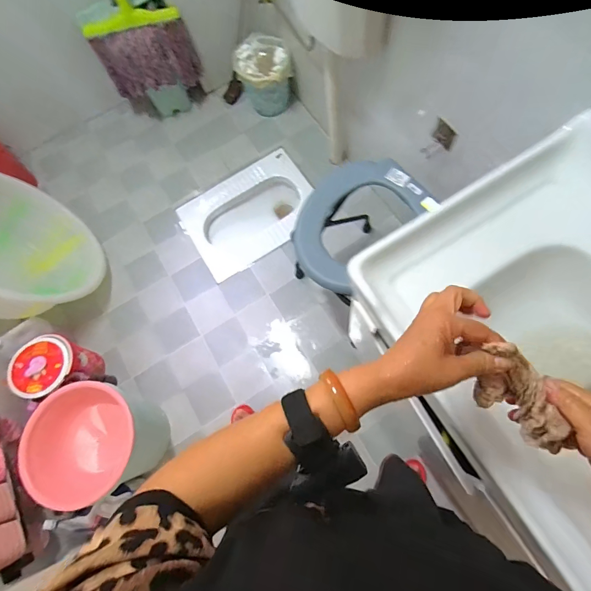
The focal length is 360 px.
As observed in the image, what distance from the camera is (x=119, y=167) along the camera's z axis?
175.9 centimetres

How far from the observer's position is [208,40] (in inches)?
63.32

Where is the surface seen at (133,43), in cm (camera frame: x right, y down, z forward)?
(-64.7, -100.7, 144.2)

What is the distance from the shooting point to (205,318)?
57.63 inches

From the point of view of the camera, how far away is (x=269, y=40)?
1550 millimetres

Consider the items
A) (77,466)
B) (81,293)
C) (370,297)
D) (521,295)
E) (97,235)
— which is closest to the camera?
(370,297)

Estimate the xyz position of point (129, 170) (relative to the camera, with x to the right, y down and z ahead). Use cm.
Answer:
(-80.6, -60.8, 175.7)

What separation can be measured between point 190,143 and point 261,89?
43.7 cm

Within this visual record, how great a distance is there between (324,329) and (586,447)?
1.093 meters

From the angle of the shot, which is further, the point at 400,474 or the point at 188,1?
the point at 188,1

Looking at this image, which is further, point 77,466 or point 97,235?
point 97,235

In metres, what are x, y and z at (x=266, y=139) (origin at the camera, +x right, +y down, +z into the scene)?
(-0.142, -0.750, 1.738)

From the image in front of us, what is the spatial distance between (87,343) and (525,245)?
1.485m

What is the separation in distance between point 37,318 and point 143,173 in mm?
824

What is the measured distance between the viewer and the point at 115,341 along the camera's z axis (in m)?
1.438

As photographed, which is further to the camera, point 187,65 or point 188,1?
point 187,65

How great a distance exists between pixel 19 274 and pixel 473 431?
1.886 m

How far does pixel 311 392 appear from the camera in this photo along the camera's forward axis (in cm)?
32.5

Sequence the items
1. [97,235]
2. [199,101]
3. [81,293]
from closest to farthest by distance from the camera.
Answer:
[81,293], [97,235], [199,101]

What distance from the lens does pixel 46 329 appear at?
131.6 centimetres

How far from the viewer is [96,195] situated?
1719 mm

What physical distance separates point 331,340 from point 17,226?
1.372 m

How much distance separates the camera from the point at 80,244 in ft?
5.443
